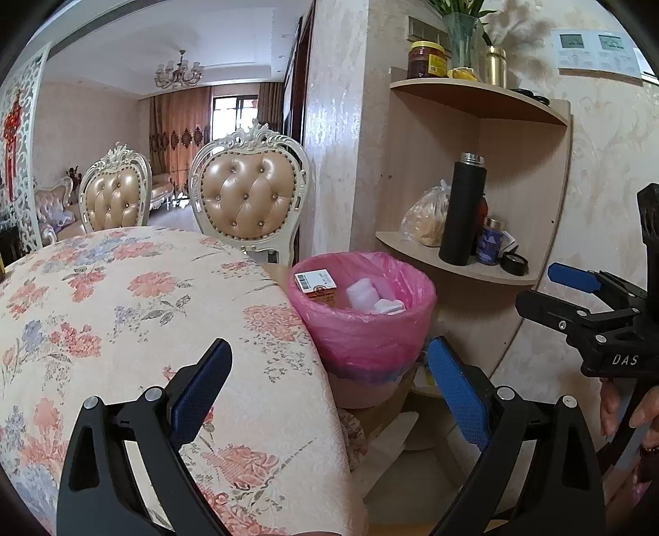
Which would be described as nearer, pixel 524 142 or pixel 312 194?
pixel 524 142

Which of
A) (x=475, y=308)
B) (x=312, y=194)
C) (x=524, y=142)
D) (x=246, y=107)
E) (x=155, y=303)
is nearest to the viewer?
(x=155, y=303)

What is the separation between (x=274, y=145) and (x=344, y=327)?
964 millimetres

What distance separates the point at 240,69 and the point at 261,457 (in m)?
5.21

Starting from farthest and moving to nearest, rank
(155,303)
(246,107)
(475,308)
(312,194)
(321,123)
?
(246,107) > (312,194) > (321,123) > (475,308) > (155,303)

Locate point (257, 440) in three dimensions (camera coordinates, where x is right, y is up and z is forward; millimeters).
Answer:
(-62, -141, 172)

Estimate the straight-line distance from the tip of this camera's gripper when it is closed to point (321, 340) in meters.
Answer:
0.21

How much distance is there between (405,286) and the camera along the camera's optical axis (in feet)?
1.51

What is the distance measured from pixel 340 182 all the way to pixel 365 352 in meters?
0.53

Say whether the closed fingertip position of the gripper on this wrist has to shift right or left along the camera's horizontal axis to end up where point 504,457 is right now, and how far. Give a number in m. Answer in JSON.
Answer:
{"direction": "right", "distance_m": 0.044}

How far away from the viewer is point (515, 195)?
1.517 feet

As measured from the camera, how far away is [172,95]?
3620 millimetres

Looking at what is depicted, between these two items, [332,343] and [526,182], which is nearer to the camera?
[332,343]

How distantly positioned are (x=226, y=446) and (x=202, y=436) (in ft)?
0.08

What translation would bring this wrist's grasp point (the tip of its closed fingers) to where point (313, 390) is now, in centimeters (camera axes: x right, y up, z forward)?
(-1.8, -8.1, 9.9)

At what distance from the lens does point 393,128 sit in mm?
502

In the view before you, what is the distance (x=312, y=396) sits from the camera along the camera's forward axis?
0.22 meters

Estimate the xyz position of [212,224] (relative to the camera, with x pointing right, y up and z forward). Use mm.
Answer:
(-532, 212, 1024)

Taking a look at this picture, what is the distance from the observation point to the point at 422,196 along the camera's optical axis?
567 millimetres

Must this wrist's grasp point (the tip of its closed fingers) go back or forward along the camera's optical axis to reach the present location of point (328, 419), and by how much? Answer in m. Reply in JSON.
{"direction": "forward", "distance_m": 0.070}

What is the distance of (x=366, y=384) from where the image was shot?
343 millimetres

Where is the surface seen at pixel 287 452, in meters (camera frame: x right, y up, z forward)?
(-0.036, -0.146, 0.166)

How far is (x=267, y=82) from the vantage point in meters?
4.00

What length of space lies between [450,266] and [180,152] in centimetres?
579.1

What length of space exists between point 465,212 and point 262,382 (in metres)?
0.43

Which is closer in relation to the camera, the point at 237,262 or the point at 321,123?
the point at 237,262

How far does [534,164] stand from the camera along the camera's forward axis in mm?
387
